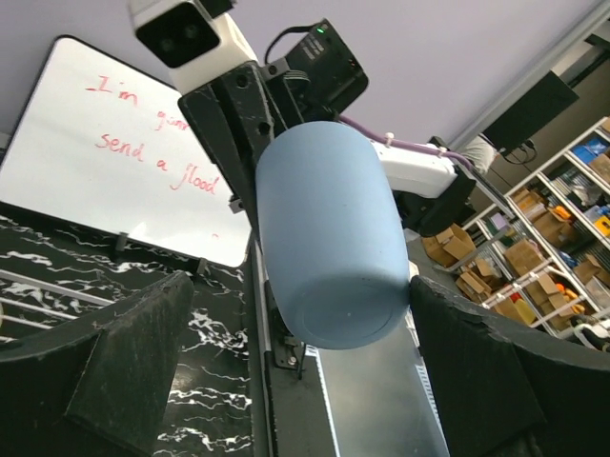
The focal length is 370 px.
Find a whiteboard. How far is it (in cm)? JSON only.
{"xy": [105, 154], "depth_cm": 62.0}
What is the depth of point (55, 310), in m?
0.506
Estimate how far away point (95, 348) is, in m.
0.079
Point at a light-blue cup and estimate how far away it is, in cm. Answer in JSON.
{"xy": [334, 245], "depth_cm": 14.3}
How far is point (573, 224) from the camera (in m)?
3.613
